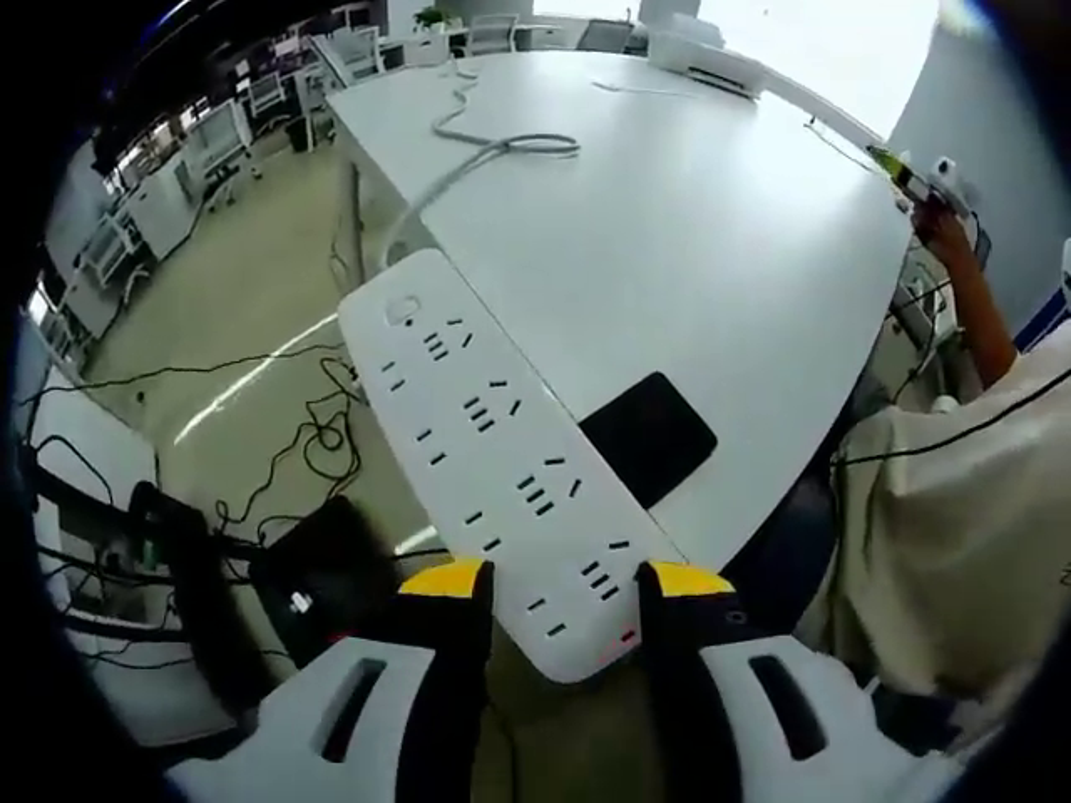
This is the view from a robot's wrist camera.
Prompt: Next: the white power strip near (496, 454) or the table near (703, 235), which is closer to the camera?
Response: the white power strip

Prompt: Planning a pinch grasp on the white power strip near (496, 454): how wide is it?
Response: 7.2 cm

